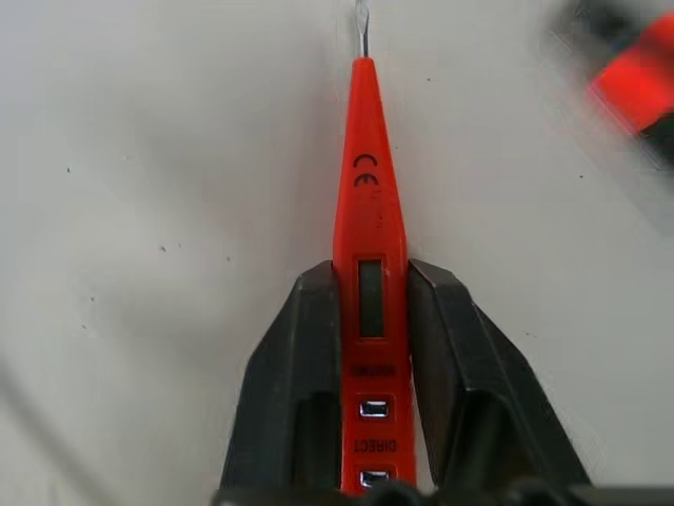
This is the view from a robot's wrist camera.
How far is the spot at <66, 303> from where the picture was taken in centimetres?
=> 10.2 cm
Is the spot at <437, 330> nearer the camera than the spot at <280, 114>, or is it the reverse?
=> the spot at <437, 330>
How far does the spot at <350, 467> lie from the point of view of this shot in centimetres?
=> 8.6 cm
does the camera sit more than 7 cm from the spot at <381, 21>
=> yes
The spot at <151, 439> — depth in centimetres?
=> 9.5 cm
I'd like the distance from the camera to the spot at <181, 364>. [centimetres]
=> 9.7 cm
